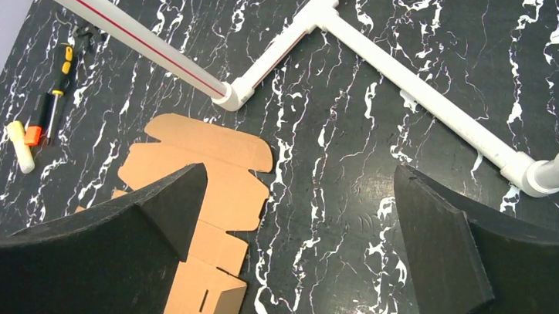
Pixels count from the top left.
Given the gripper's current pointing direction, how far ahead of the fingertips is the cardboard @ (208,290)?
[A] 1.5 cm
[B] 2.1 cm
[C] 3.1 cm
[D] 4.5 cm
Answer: [D] 4.5 cm
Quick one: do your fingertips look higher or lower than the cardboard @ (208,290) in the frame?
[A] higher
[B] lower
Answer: [A] higher
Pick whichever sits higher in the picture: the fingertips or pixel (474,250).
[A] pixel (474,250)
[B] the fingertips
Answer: [B] the fingertips
